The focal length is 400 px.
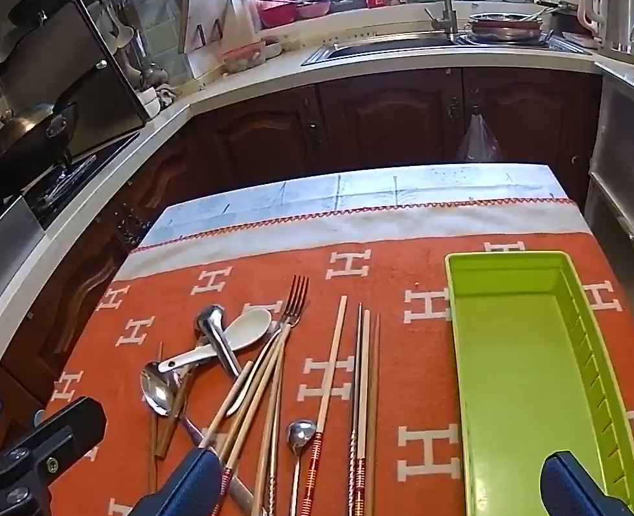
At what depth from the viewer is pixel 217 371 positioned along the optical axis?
36.8 centimetres

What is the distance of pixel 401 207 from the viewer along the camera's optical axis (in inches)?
19.91

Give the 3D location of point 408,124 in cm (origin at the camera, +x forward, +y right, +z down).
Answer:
(99.1, 22.4, -35.9)

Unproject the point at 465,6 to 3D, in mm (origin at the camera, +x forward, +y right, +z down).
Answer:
(1174, 473, -952)

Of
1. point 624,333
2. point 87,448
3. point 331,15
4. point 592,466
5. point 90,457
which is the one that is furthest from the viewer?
point 331,15

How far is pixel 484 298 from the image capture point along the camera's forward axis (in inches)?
13.91

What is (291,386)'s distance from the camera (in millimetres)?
333

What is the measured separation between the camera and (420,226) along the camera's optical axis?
1.532 feet

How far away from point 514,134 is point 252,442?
0.999m

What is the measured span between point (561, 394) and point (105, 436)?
43.1cm

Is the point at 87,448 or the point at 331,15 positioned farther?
the point at 331,15

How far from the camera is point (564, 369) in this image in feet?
0.889

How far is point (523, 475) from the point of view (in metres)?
0.217

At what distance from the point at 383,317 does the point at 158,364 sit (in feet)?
0.733

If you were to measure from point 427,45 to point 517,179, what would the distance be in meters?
0.739

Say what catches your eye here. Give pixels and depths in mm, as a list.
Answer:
- empty green tray (526, 407): 257 mm
- small metal spoon (300, 434): 289 mm
- fork (295, 294): 420 mm
- white ceramic spoon (247, 327): 390 mm
- large metal spoon (156, 388): 345 mm

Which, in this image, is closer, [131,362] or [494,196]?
[131,362]

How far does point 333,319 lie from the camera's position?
38.2 centimetres
